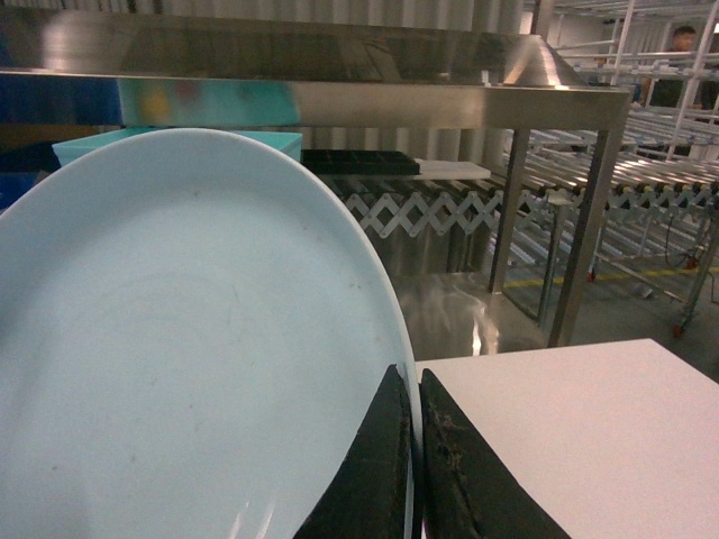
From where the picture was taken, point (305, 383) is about 12cm away.
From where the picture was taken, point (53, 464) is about 13cm away.
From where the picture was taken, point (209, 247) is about 14cm away.
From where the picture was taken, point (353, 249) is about 11cm away.
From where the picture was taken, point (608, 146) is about 103cm away.
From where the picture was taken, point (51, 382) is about 14cm away.
